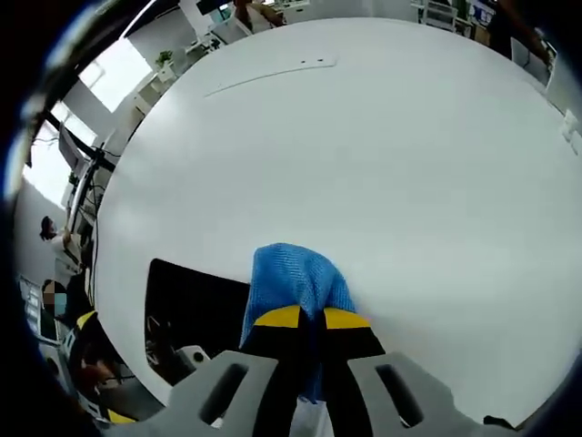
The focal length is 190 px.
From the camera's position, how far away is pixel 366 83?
0.21m

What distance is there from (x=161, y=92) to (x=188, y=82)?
3.45 meters

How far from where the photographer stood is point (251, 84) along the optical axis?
0.27 m

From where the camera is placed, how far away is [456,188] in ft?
0.43

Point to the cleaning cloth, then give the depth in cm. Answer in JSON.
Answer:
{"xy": [293, 280], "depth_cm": 10.9}

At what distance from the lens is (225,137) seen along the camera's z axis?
0.22 metres

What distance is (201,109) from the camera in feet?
0.92

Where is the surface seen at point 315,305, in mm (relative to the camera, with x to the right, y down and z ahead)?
(8, 47, 100)

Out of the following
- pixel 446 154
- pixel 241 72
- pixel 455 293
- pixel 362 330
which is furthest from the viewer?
pixel 241 72

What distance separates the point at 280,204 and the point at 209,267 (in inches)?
3.48

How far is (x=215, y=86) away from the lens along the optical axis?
311 mm

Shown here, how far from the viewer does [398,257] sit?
12.8 cm

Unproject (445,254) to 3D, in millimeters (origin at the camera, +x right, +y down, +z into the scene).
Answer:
(114, 26, 118)

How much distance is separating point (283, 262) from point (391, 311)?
0.09 metres

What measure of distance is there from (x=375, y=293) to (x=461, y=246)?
0.281 ft

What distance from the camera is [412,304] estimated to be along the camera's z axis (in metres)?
0.11

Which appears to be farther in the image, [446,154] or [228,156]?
[228,156]

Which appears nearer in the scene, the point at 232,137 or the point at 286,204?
the point at 286,204
